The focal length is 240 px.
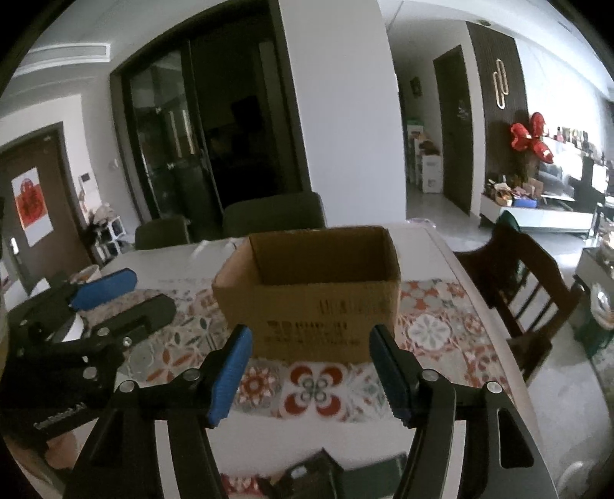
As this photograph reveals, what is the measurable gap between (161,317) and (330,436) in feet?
0.800

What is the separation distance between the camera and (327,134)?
1231 millimetres

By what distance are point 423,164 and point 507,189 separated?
62.35 inches

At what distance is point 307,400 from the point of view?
11.09 inches

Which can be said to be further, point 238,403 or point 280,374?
point 280,374

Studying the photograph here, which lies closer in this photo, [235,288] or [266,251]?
[235,288]

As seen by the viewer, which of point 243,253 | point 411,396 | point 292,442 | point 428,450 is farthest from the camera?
point 243,253

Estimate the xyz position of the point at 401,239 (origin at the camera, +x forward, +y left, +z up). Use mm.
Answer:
(614, -248, 69)

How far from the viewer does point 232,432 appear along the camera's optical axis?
0.246 m

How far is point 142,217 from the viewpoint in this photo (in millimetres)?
1673

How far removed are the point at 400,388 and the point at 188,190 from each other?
6.451 feet

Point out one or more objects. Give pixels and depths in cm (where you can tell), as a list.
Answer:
- wooden chair (518, 284)
- open cardboard box (307, 292): 25.7 cm
- patterned mat (434, 330): 34.3 cm
- table (430, 246): 55.8 cm

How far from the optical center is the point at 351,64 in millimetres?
972

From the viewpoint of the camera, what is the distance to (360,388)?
0.937 feet

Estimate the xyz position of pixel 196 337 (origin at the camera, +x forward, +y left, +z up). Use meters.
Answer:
(0.412, 0.224, -0.143)

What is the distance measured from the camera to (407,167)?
3324mm

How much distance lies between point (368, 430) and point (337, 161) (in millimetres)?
1360

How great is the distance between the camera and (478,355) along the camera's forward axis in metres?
0.277
